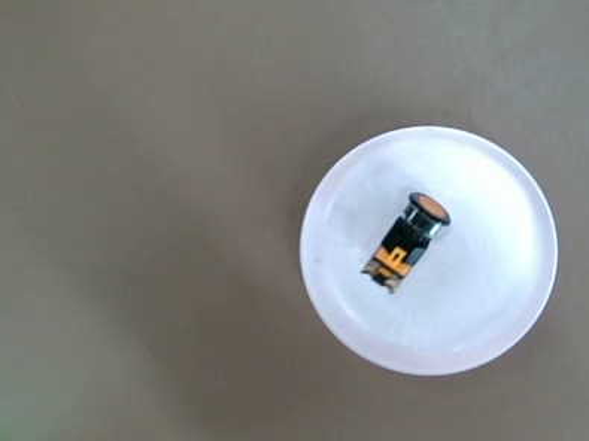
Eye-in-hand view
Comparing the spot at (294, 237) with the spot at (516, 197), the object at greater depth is the spot at (294, 237).
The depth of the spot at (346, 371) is 461mm.
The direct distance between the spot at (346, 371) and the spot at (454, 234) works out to 143mm.
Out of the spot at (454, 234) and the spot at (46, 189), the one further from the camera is the spot at (46, 189).
